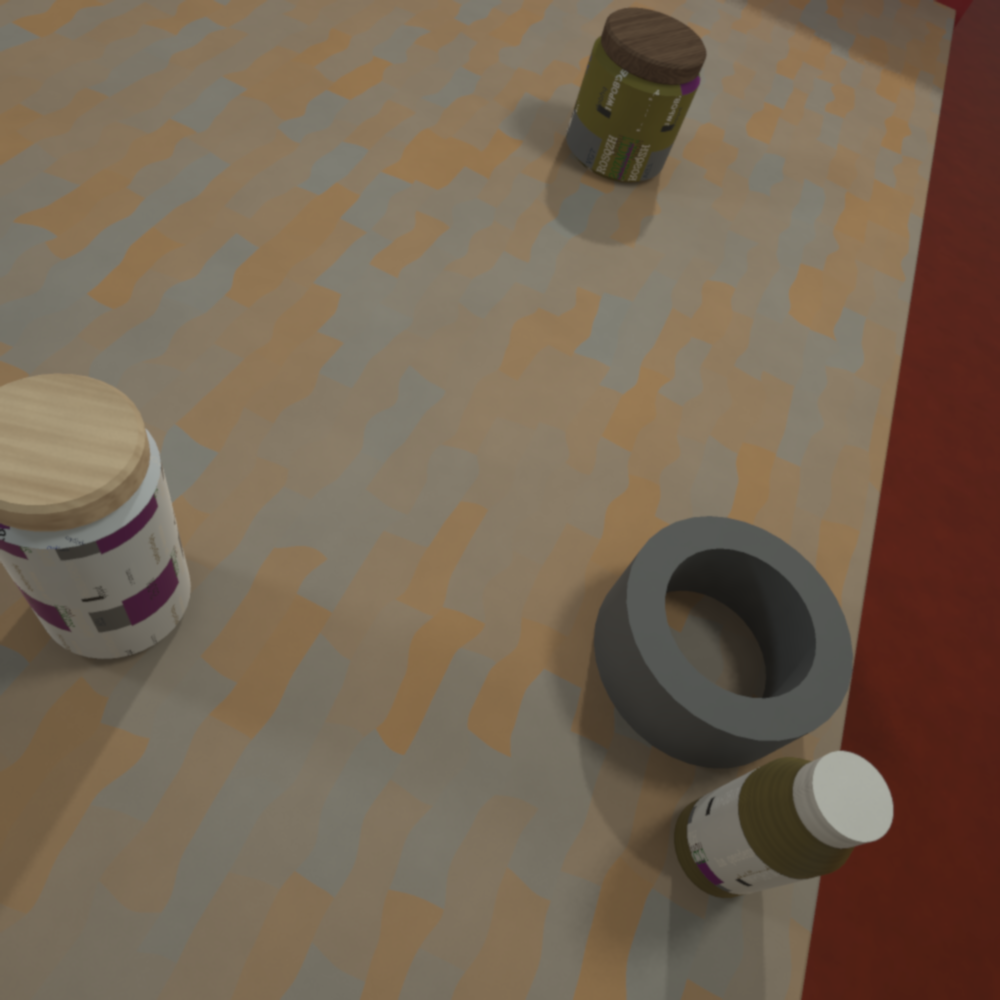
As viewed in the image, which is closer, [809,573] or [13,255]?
[809,573]

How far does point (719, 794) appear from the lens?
32.5cm

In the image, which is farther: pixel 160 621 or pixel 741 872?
pixel 160 621

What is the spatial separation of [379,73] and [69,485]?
515mm

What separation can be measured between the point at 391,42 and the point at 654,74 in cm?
24.6

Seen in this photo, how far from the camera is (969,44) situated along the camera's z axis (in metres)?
2.786

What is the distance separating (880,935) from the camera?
103.7 cm

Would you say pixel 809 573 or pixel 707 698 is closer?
pixel 707 698

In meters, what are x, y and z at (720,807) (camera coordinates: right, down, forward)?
(0.090, 0.125, 0.316)

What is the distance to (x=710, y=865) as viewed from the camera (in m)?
0.324

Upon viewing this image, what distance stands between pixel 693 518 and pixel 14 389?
29.5 cm

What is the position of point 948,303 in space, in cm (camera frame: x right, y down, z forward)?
(108.1, -47.3, 187.4)

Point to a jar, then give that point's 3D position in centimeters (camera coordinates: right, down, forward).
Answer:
(88, 516), at (-13.3, 0.5, 25.2)

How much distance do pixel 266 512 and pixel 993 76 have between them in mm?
3263

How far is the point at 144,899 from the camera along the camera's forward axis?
29.7 centimetres

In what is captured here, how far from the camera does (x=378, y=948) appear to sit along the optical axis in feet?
0.999

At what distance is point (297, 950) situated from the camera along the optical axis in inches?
11.75

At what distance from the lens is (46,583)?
0.903 ft
